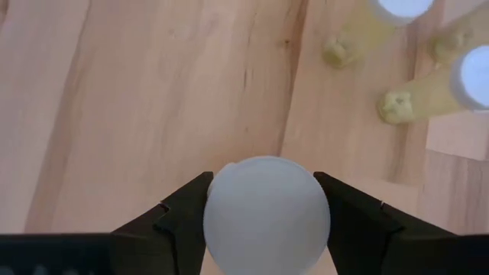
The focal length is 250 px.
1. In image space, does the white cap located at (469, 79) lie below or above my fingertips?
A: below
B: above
B
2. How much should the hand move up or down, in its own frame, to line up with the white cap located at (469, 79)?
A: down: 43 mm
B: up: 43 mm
B
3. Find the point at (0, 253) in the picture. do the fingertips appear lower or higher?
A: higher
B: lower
A
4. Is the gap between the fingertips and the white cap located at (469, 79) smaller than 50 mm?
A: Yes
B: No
B
